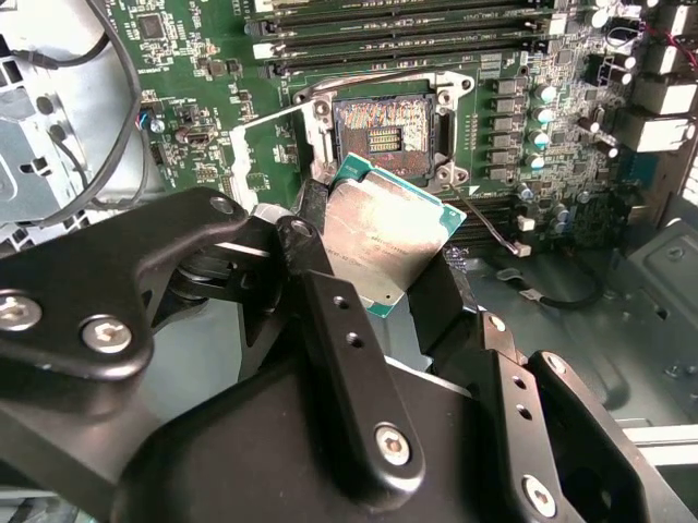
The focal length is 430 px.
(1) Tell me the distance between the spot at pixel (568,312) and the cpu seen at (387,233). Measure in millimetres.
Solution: 171
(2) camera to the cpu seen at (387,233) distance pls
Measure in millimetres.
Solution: 143
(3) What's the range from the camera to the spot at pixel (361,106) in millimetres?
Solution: 247
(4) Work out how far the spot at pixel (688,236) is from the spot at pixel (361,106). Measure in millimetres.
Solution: 191
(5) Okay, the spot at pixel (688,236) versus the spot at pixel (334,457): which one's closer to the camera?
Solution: spot at pixel (334,457)
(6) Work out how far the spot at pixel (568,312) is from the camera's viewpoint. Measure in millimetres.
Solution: 258
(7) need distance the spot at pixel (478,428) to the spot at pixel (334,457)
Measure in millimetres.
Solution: 35
